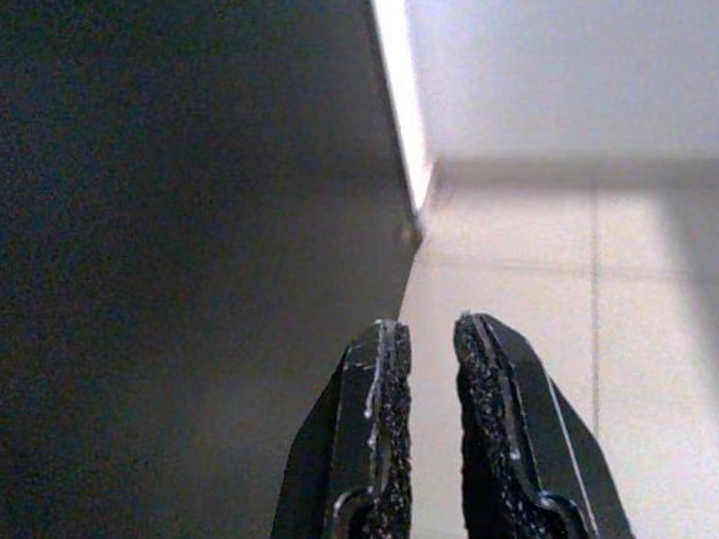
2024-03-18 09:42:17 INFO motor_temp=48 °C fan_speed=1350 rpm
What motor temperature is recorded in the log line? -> 48 °C
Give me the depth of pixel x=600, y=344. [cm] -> The distance from the camera to pixel x=600, y=344 is 93.0 centimeters.
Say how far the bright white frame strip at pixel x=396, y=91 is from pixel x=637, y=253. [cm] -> The actual distance between the bright white frame strip at pixel x=396, y=91 and pixel x=637, y=253 is close to 61.1 centimeters.
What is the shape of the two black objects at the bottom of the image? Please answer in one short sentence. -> They are elongated and taper towards rounded tips.
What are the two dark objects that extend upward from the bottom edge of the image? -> Gripper fingers
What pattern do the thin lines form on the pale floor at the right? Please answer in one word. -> Grid
